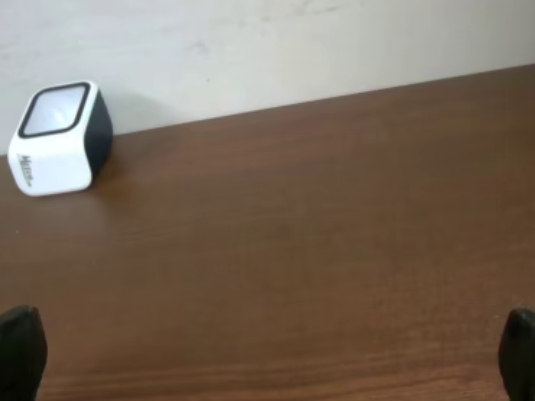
Q: Would the scanner make it through a 10 inches-wide passage?
A: Yep
Q: How far does the scanner lie from the point of view of this shot?
A: Approximately 19.8 inches
